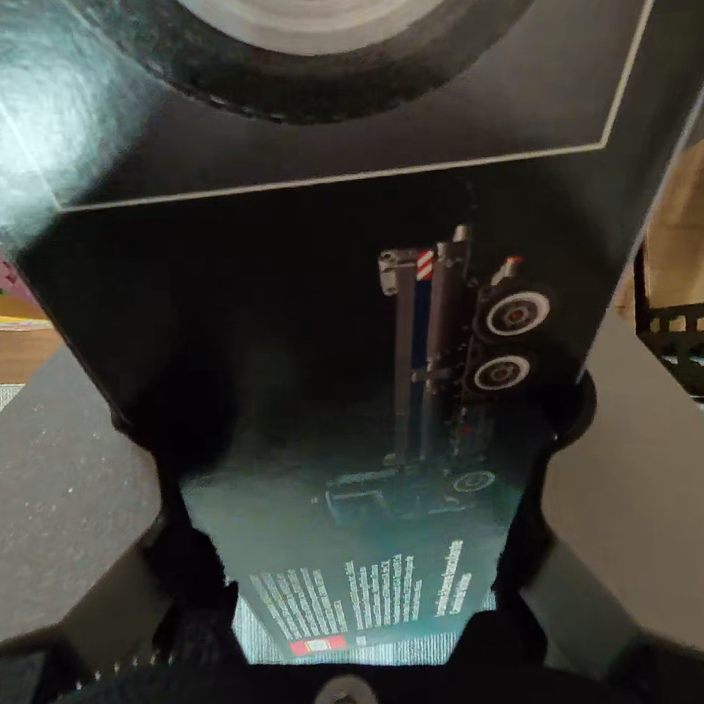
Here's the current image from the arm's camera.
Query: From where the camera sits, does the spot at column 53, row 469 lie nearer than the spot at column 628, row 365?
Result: yes
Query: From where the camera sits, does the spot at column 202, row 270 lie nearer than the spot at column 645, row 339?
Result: yes
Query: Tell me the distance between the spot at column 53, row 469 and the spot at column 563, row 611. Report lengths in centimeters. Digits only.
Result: 7.1
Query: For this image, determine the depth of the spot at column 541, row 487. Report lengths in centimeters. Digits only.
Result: 7.7
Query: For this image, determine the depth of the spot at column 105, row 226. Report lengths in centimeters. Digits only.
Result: 6.1
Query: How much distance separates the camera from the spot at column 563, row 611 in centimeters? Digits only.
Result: 7.0
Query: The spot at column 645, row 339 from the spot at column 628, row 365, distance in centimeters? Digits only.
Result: 30.8
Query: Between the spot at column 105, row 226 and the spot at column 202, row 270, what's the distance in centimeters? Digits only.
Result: 1.2
